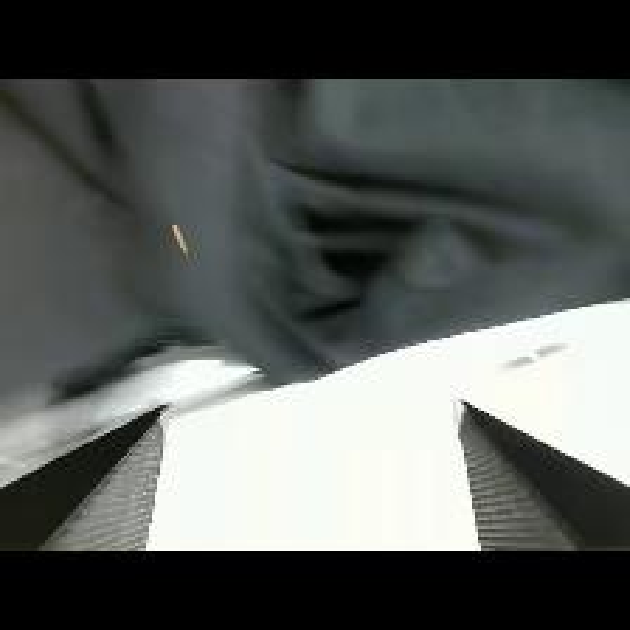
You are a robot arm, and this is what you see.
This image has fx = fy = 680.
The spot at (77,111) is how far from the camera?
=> Depth: 273 mm.
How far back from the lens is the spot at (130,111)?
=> It's about 273 mm away.
